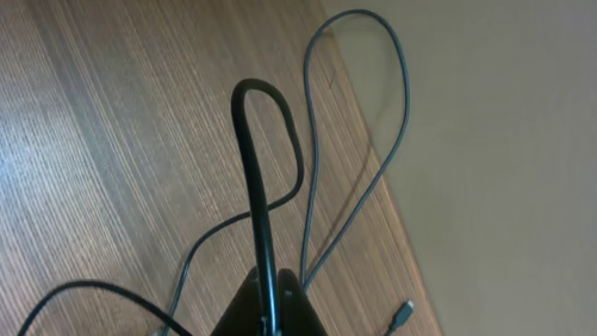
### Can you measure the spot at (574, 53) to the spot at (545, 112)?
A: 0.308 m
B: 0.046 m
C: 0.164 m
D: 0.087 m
B

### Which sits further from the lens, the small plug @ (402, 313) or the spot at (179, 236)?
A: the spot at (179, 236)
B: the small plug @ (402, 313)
B

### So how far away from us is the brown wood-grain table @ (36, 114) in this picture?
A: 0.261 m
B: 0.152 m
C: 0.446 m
A

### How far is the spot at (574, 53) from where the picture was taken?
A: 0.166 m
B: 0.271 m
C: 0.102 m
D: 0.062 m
B

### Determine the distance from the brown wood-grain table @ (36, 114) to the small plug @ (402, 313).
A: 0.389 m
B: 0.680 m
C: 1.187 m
A

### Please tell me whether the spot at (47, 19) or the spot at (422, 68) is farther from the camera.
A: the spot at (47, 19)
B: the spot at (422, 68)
B

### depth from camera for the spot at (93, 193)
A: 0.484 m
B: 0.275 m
B

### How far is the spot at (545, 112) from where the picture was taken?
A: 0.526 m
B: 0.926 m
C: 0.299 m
C

